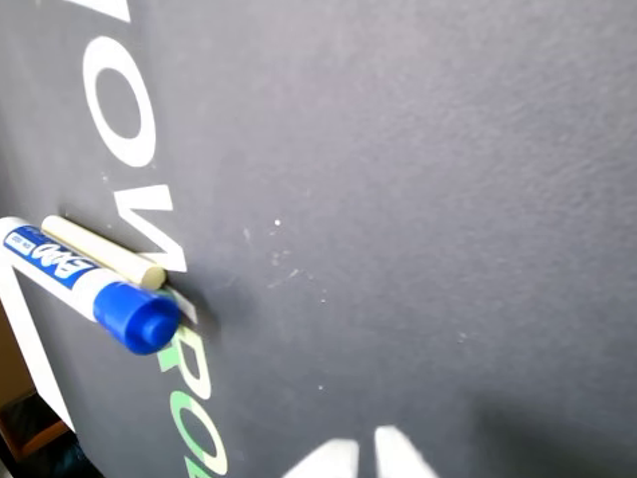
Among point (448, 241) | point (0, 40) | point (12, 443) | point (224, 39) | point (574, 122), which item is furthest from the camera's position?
point (12, 443)

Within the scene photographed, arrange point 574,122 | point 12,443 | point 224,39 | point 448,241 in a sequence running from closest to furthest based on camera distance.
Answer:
point 574,122 → point 448,241 → point 224,39 → point 12,443

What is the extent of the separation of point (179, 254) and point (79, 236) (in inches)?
2.37

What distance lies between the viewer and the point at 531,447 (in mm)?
87

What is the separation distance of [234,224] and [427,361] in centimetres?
6.2

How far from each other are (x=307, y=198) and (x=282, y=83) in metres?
0.025

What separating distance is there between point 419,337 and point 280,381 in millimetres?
58

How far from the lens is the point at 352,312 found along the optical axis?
0.353ft

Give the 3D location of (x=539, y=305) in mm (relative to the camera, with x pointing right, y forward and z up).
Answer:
(37, 75, -11)

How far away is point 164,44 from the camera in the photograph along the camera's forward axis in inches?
4.66

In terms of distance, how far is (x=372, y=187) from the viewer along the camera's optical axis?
0.296 feet

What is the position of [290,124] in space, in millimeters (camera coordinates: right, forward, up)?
(-6, 99, 24)

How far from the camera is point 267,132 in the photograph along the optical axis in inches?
4.11

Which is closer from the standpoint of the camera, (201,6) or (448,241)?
(448,241)

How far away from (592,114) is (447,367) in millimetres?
55

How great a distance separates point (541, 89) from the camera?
0.063 metres

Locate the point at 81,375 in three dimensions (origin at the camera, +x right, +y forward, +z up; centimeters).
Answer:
(-14.5, 29.8, -8.3)

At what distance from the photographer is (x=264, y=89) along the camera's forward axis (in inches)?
3.95

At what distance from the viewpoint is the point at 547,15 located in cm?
6.0

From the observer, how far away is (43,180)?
0.216 meters

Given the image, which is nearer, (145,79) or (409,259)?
(409,259)

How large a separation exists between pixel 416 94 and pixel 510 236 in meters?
0.028

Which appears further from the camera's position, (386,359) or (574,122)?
(386,359)
